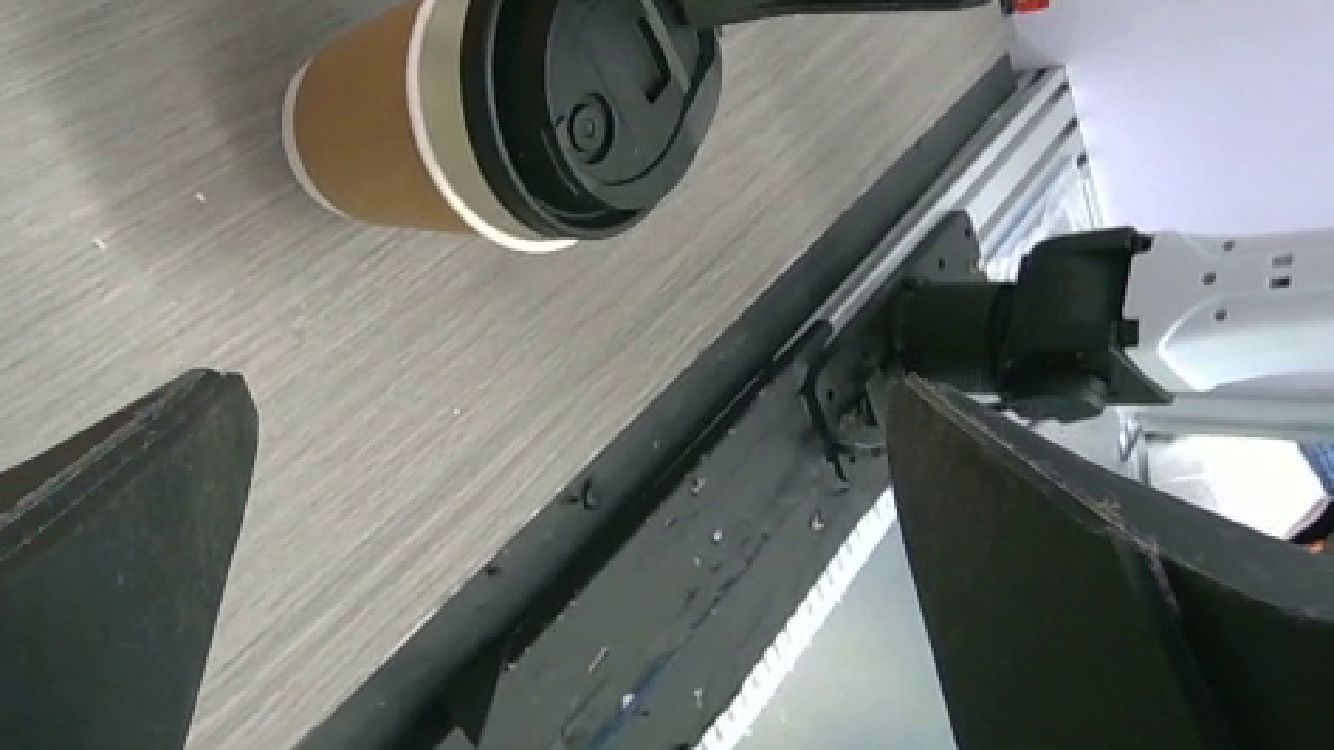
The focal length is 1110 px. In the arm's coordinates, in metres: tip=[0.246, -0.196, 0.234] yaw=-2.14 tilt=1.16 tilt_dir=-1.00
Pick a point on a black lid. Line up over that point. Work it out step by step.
Black lid: pixel (593, 83)
Going straight down, the gripper lands at: (22, 381)
Gap right in the image ≈ 0.091 m
Gap up in the image ≈ 0.076 m
Image right, in the arm's axes = (cos(yaw), sin(yaw)) = (cos(-2.14), sin(-2.14)) = (-0.539, -0.842)
Image up, in the arm's axes = (-sin(yaw), cos(yaw)) = (0.842, -0.539)
Move = gap right * image right + gap up * image up = 0.091 * (-0.539, -0.842) + 0.076 * (0.842, -0.539) = (0.015, -0.118) m
New position = tip + move = (0.246, -0.196) + (0.015, -0.118) = (0.261, -0.314) m
Length of the move = sqrt(0.015^2 + (-0.118)^2) = 0.119 m
Already lined up (within 0.02 m)? 0.119 >= 0.02, so no
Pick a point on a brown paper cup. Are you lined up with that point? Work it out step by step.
Brown paper cup: pixel (373, 111)
Going straight down, the gripper lands at: (22, 381)
Gap right in the image ≈ 0.068 m
Gap up in the image ≈ 0.076 m
Image right, in the arm's axes = (cos(yaw), sin(yaw)) = (cos(-2.14), sin(-2.14)) = (-0.539, -0.842)
Image up, in the arm's axes = (-sin(yaw), cos(yaw)) = (0.842, -0.539)
Move = gap right * image right + gap up * image up = 0.068 * (-0.539, -0.842) + 0.076 * (0.842, -0.539) = (0.027, -0.098) m
New position = tip + move = (0.246, -0.196) + (0.027, -0.098) = (0.273, -0.294) m
Length of the move = sqrt(0.027^2 + (-0.098)^2) = 0.102 m
Lined up (within 0.02 m)? 0.102 >= 0.02, so no
